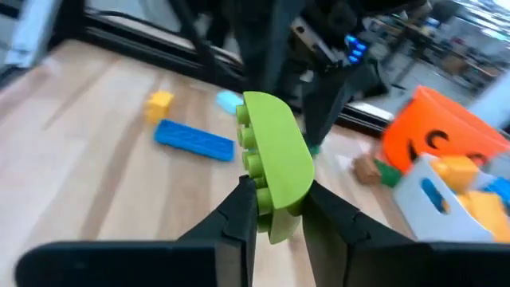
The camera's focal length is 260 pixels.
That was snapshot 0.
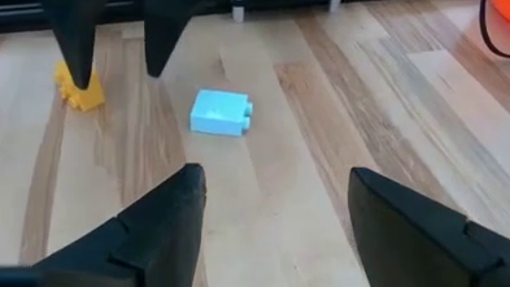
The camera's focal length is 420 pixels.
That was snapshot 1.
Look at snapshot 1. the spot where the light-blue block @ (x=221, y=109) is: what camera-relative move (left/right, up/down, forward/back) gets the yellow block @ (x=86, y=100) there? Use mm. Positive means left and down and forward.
[-106, 7, -12]
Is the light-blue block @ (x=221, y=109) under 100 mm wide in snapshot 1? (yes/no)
Yes
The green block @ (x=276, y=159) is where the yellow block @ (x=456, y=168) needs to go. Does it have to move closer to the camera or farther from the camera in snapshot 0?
closer
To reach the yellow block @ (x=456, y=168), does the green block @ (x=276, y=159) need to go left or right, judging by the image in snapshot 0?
right
